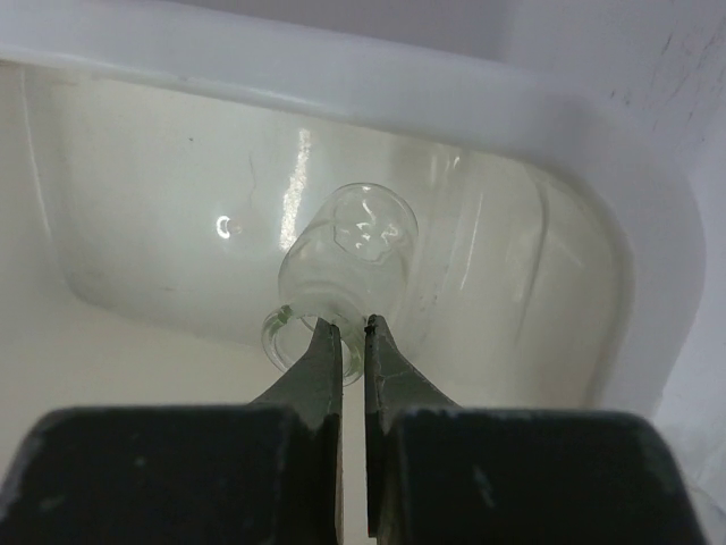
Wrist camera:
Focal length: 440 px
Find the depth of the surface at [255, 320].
The surface at [255, 320] sits about 31.3 centimeters away.
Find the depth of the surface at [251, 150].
The surface at [251, 150] sits about 25.7 centimeters away.
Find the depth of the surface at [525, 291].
The surface at [525, 291] sits about 27.3 centimeters away.
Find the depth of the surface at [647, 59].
The surface at [647, 59] sits about 20.9 centimeters away.
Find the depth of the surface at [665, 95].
The surface at [665, 95] sits about 21.5 centimeters away.
